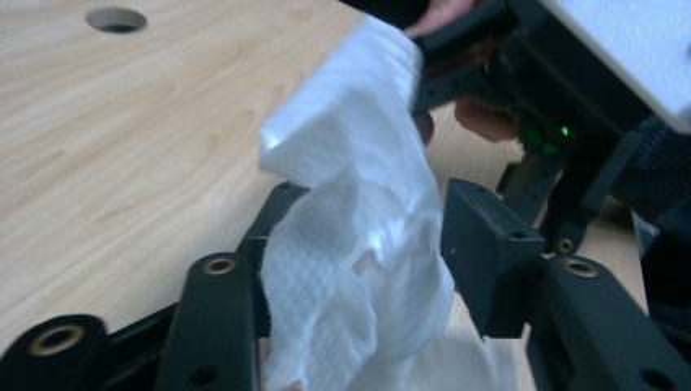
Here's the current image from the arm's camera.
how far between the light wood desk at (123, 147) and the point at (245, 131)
8.5 centimeters
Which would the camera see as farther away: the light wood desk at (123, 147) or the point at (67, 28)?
the point at (67, 28)
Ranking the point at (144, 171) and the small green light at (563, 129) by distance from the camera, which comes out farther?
the point at (144, 171)
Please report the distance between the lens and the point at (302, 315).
7.2 centimeters
